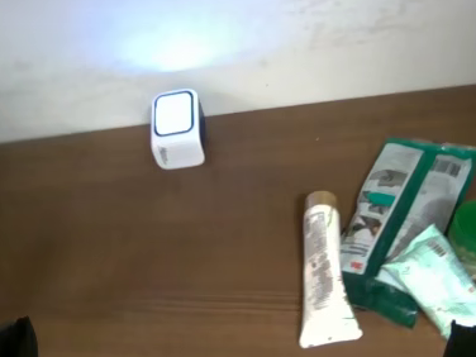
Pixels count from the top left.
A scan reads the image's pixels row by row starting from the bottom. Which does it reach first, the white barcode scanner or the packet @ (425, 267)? The packet.
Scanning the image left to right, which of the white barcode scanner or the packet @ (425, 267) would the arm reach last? The packet.
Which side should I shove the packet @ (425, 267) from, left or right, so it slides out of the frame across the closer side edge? Left.
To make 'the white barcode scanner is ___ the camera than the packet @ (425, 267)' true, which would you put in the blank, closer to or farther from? Farther from.
